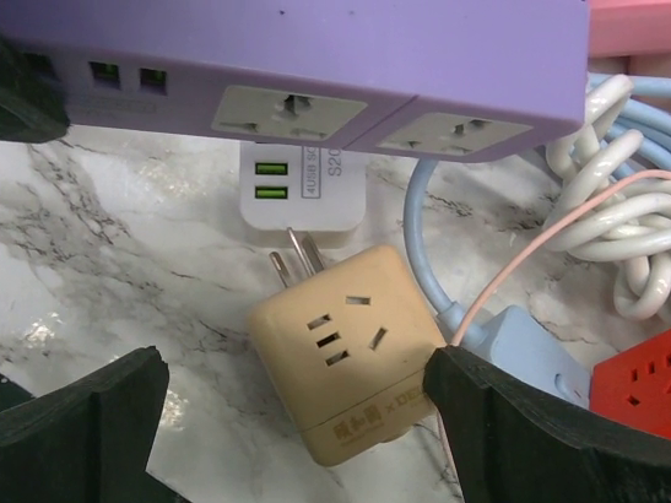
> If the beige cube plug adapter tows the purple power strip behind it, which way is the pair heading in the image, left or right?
right
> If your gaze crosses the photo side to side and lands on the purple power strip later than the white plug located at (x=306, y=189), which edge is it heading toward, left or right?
left
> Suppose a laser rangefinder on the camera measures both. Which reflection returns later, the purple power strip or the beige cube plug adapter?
the beige cube plug adapter
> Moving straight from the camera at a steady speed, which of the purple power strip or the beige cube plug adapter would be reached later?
the beige cube plug adapter
